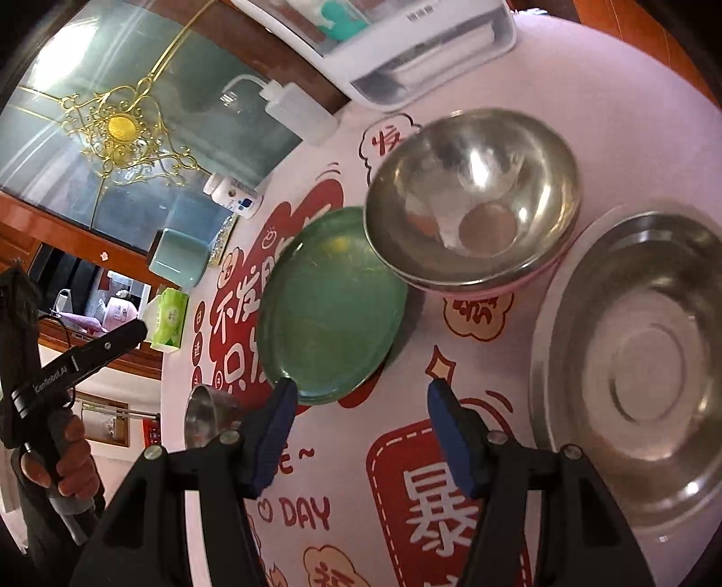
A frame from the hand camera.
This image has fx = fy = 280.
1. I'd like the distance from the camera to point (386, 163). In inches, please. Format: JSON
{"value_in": 6.1}
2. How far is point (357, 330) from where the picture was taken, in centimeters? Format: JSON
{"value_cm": 21.2}
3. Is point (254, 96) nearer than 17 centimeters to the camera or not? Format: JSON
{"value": false}
